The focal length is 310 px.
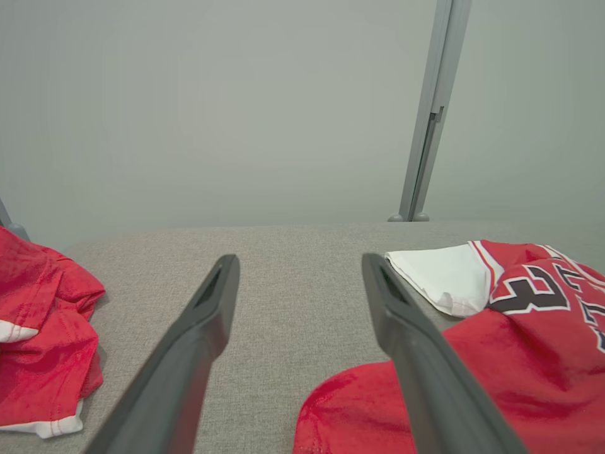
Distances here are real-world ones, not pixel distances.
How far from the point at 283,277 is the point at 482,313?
0.653 feet

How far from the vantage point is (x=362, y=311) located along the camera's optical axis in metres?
0.298

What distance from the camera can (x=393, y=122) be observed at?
2.267 feet

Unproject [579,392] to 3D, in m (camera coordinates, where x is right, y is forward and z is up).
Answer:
(0.193, 0.197, -0.115)

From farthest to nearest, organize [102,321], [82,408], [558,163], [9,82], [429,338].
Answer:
[558,163], [9,82], [102,321], [82,408], [429,338]

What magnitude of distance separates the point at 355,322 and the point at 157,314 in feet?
0.632

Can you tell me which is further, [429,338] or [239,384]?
[239,384]

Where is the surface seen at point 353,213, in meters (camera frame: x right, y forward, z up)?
(0.132, 0.791, 0.034)

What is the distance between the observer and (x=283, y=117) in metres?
0.673

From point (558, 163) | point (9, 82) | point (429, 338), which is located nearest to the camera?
point (429, 338)

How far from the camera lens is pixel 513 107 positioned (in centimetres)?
69.4

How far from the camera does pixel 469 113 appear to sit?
69.8 cm

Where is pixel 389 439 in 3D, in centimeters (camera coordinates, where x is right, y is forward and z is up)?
(5.6, 18.7, -13.6)

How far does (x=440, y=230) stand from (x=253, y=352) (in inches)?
13.24

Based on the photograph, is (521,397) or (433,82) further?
(433,82)

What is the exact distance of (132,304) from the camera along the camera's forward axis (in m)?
0.314

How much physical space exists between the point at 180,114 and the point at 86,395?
0.575 m

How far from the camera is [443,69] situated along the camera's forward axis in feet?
2.151

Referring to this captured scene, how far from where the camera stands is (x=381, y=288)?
8.7 cm

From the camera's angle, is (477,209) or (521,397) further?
(477,209)

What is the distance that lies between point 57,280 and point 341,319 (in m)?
0.267

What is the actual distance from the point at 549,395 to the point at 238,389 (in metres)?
0.219

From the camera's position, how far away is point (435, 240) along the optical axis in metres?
0.432
